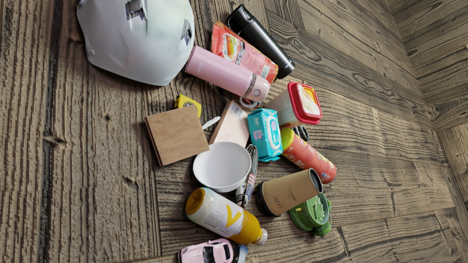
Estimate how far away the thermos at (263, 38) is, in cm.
99.7
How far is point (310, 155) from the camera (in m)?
0.907
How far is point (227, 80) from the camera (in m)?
0.756
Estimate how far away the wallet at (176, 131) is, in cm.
66.0
